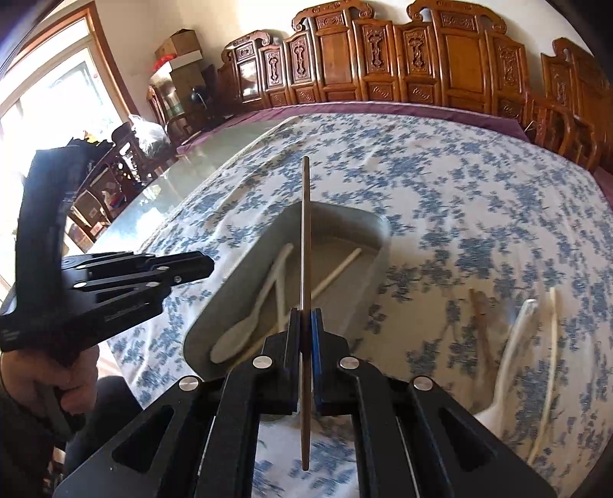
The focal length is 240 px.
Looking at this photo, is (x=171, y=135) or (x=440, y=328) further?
(x=171, y=135)

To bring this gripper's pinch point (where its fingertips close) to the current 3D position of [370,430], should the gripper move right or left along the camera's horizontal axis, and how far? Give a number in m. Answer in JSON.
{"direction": "right", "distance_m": 0.017}

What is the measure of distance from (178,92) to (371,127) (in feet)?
5.620

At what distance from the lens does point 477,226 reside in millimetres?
242

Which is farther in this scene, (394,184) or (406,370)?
(394,184)

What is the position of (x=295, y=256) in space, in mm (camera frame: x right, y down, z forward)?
(-11, -3, 283)

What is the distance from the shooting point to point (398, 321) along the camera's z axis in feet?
0.666

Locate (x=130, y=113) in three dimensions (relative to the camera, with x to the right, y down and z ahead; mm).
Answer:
(-1532, -1275, 1335)

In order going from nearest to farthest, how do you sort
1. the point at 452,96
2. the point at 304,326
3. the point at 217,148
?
the point at 304,326, the point at 217,148, the point at 452,96

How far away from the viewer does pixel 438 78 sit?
75.7cm

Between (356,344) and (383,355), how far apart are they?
0.089 ft

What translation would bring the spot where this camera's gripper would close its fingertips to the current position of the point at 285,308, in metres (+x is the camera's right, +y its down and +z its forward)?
(-0.021, 0.014, 0.109)

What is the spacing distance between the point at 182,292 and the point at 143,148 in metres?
1.787

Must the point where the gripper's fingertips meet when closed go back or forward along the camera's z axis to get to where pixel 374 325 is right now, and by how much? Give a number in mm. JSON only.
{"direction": "forward", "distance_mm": 78}

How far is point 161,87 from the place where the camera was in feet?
4.134

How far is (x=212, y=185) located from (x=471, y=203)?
1.671 feet

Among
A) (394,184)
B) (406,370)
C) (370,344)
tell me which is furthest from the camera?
(394,184)

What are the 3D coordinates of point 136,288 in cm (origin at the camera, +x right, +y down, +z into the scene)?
(-9.5, 1.7, 10.7)

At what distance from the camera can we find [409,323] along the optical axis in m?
0.198

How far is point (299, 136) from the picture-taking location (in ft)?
1.796

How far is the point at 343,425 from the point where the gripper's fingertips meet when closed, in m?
0.107

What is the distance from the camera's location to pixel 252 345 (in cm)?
21.9

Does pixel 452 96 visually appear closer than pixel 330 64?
Yes

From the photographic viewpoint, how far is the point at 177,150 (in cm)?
139.2

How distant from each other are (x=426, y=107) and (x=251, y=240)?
106.2 centimetres

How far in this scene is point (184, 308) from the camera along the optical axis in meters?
0.273

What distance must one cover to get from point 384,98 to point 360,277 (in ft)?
3.980
